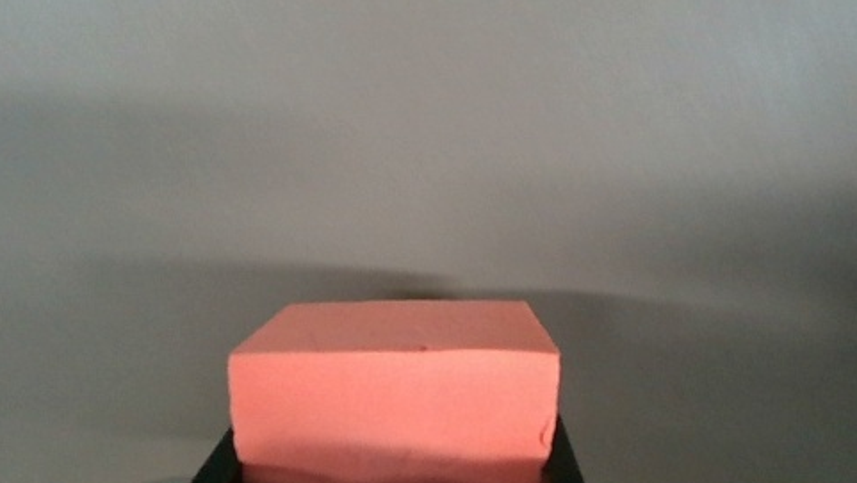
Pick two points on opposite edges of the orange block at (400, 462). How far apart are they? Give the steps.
Real size ≈ 5.6 cm
Edge pixels: (243, 462), (542, 462)
Size in the image = 542 − 243 = 299 px
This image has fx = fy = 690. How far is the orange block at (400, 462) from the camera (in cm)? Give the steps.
Depth = focal length × real size ÷ size in the image = 690 × 5.6 ÷ 299 = 12.9 cm
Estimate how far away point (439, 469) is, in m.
0.127
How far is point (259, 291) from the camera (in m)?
0.228
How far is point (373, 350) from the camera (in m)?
0.126
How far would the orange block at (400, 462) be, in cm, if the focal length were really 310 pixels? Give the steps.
Depth = focal length × real size ÷ size in the image = 310 × 5.6 ÷ 299 = 5.8 cm
